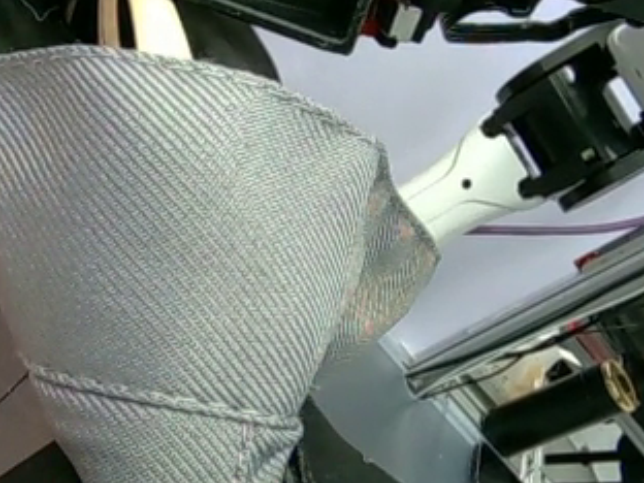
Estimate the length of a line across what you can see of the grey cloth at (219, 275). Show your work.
Actual span ≈ 5.8 cm
Edges: (25, 361), (397, 197)
Span in pixels = √((397 - 25)² + (361 - 197)²) = 407 px
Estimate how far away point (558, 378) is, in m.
1.055
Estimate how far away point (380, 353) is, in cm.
95.6
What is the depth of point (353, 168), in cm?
10.5
